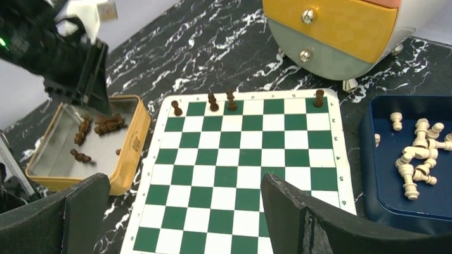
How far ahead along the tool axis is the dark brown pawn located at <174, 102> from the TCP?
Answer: 12.5 inches
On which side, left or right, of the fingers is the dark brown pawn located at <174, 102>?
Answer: left
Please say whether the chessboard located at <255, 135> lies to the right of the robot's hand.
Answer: yes
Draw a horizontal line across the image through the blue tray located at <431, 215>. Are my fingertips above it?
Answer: yes
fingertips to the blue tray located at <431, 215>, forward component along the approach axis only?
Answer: 2.0 inches
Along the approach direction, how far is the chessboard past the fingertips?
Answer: 9.5 inches
